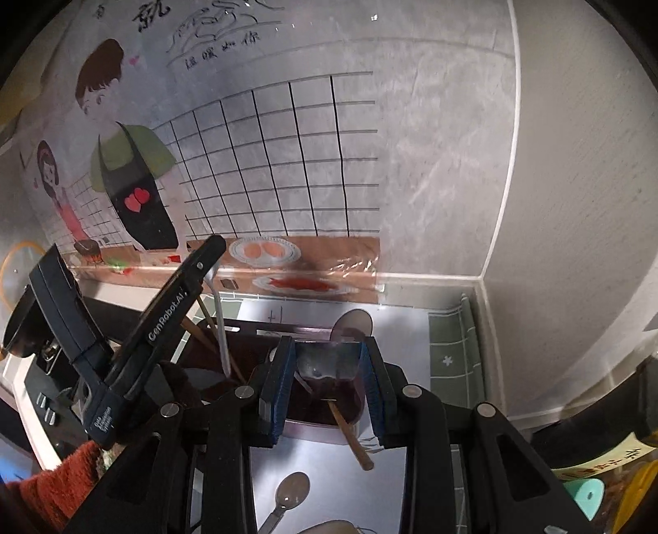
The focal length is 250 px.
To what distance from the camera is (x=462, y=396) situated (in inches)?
9.85

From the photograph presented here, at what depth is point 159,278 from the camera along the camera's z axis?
452 millimetres

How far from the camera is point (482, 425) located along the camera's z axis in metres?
0.06

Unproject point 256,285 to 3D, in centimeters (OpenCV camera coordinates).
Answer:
(-11.4, 1.0, 39.7)

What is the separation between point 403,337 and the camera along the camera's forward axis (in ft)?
1.08

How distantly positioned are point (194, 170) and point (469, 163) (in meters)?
0.33

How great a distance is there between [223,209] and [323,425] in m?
0.29

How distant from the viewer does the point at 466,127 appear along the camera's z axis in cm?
18.5

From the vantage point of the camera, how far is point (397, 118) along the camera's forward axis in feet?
0.65

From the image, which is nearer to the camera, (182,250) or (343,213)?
(343,213)

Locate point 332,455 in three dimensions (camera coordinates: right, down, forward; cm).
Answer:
(0.6, 19.6, 23.2)

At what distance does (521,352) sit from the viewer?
0.18m

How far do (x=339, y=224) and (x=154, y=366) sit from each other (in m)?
0.25

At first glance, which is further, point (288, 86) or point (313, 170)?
point (313, 170)

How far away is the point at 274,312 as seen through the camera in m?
0.39

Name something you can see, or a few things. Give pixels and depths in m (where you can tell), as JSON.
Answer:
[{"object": "grey metal blade-like utensil", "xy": [324, 363], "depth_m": 0.130}, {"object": "holder", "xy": [230, 353]}, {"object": "cartoon wall sticker", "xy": [131, 173], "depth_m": 0.285}, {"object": "green mat", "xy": [452, 353], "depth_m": 0.296}]

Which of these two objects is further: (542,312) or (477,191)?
(477,191)

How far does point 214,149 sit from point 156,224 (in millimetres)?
202
